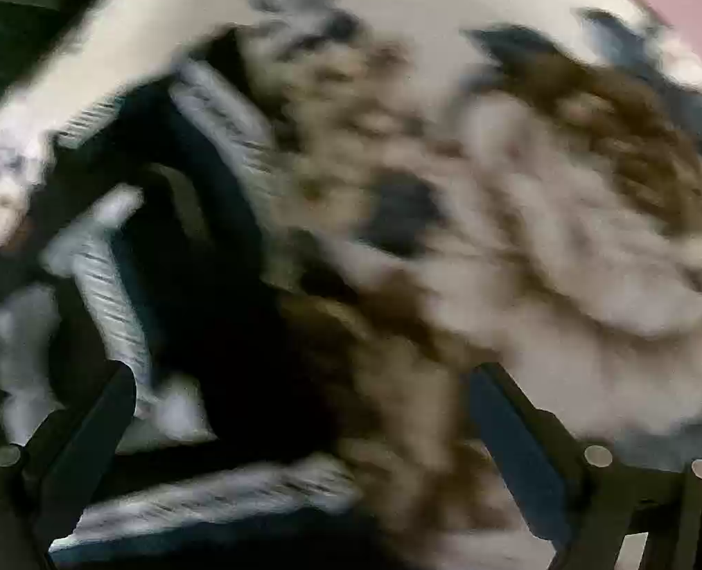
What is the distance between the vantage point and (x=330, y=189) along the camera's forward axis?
23.1cm

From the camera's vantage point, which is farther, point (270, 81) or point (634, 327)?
point (270, 81)

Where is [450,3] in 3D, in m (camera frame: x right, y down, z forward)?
(0.067, -0.168, 0.213)

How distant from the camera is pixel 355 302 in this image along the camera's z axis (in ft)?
0.734

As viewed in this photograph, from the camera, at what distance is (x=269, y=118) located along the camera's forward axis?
0.242 metres

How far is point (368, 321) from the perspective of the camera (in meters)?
0.221

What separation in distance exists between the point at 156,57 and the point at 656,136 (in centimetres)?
34.6

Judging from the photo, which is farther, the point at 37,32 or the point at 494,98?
the point at 37,32

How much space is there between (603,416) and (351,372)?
0.137 m

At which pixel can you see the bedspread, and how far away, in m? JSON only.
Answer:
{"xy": [581, 226], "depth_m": 0.194}

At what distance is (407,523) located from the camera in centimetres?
19.9

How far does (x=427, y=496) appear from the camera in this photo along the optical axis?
200 millimetres

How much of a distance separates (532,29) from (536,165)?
8.7cm

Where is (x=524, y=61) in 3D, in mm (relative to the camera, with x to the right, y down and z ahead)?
(103, -122, 203)

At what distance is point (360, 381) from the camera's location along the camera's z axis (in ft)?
0.720

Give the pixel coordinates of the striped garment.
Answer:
[179, 302]

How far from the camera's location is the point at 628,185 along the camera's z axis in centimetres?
18.8

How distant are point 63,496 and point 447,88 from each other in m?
0.243
